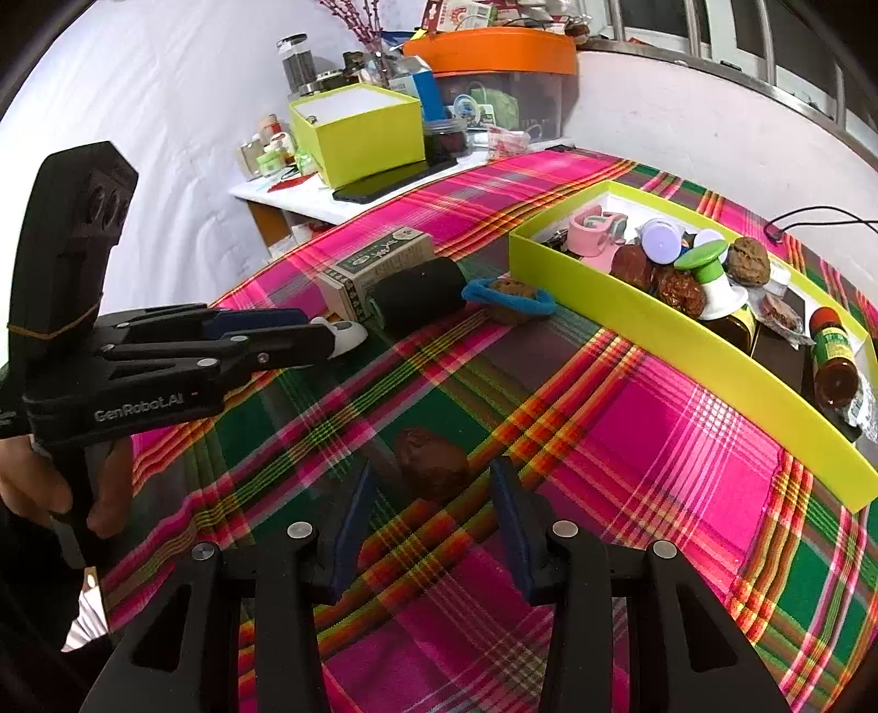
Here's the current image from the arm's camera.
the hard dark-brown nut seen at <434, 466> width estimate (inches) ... 1
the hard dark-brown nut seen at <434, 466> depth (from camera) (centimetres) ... 12
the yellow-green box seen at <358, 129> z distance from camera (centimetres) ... 33
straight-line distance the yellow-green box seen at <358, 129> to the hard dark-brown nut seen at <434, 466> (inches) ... 16
